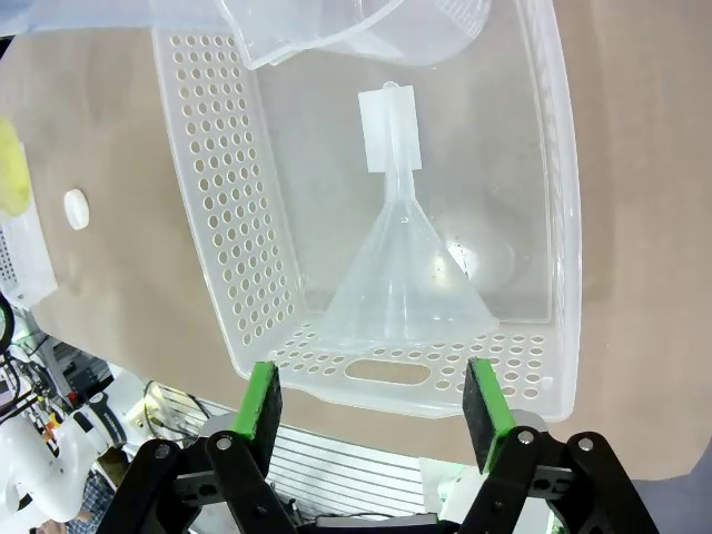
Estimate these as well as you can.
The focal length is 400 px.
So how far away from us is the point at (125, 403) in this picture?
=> It's roughly 0.749 m from the lens.
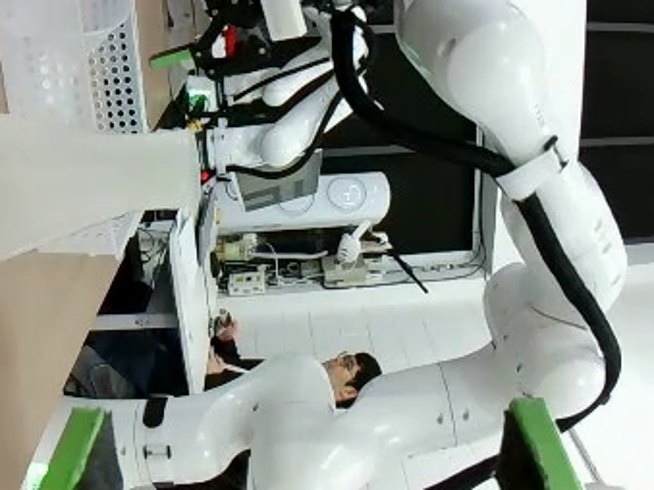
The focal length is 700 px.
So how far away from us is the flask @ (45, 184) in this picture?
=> It's roughly 0.373 m from the lens.
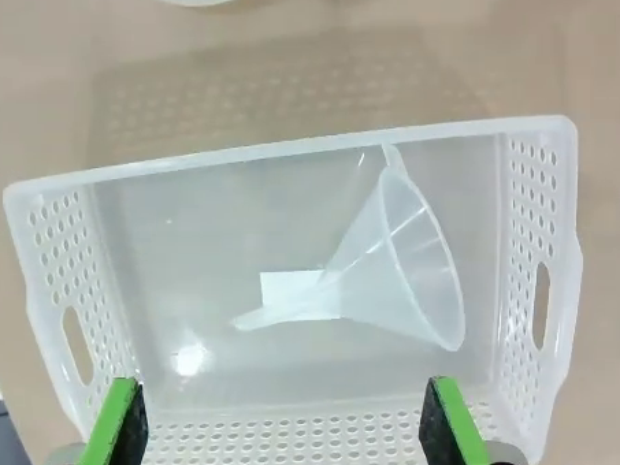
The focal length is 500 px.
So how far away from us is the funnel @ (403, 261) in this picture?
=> It's roughly 0.306 m from the lens.
